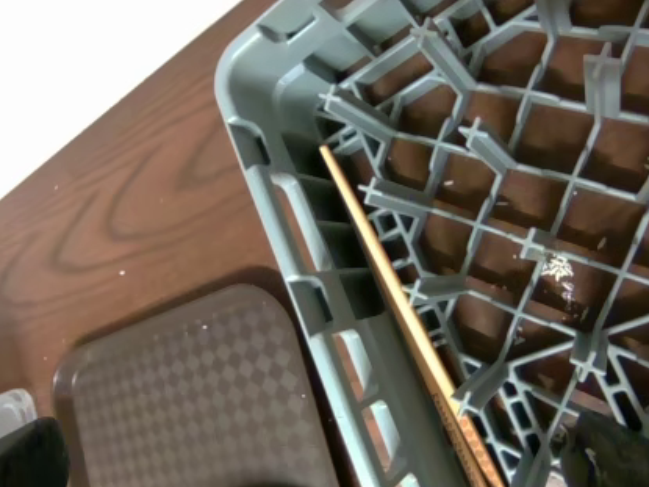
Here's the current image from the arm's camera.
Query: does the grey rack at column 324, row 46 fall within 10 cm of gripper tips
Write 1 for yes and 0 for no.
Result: 0
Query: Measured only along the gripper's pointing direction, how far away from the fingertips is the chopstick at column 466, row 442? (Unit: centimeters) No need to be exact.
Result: 15
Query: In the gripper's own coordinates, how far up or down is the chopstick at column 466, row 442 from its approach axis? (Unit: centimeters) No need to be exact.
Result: 14 down
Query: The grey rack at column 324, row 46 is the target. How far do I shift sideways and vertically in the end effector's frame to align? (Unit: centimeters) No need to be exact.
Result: 1 to the right, 7 up
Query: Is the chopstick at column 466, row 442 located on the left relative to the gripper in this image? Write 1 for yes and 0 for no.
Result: 0
